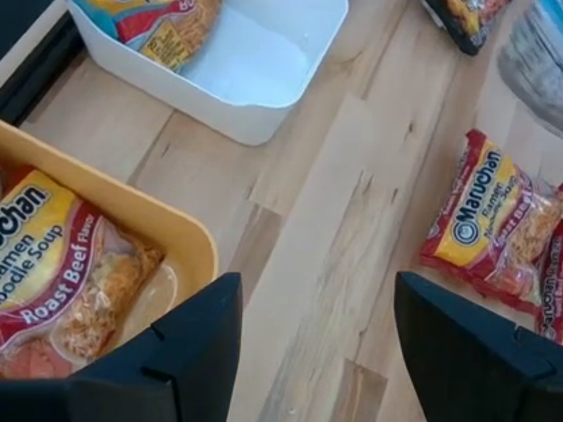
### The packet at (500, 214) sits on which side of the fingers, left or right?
Right

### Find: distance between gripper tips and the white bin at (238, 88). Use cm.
About 32.6 cm

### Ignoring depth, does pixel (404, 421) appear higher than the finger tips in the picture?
No

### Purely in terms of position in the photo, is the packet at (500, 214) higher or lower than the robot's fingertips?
Higher

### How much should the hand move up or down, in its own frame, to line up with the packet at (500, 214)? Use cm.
Down: 7.6 cm

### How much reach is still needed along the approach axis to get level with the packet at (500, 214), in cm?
About 27.2 cm

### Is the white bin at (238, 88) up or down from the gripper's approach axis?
Up

